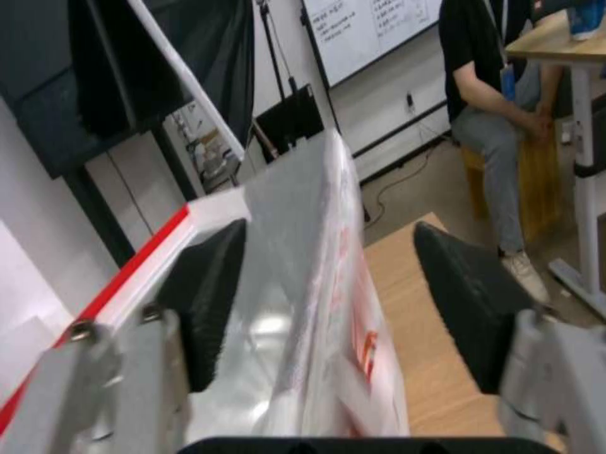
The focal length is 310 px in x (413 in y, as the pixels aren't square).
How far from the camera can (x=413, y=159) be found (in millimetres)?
2784

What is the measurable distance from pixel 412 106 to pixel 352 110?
20.58 inches

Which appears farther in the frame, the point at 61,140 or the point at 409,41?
the point at 409,41

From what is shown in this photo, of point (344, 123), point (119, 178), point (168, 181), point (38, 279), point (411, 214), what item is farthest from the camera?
point (344, 123)

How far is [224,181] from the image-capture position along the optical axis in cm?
176.8

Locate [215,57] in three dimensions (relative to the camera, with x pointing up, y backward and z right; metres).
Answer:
(0.459, -1.079, -0.324)

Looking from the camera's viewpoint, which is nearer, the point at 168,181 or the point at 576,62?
the point at 576,62

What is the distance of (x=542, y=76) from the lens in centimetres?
124.8

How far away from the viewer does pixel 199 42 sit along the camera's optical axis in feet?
3.445

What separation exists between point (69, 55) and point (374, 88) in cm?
221.7

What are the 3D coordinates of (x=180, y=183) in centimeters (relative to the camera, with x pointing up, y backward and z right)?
(14.3, -127.6, -53.0)

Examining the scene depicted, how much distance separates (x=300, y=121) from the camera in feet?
8.098

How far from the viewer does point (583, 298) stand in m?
1.153

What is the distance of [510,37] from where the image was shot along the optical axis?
1314 mm

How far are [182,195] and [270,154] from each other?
1382 millimetres

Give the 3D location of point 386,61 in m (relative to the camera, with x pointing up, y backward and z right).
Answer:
(1.025, -2.485, 0.649)

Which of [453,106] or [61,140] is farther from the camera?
[453,106]

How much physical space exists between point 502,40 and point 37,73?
1.611 meters

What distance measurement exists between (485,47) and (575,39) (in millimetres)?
523

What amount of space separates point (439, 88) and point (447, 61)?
4.319ft

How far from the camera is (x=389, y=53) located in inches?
88.52

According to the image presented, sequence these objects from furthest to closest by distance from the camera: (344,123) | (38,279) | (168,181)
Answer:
(344,123) > (168,181) > (38,279)

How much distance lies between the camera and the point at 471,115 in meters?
1.375
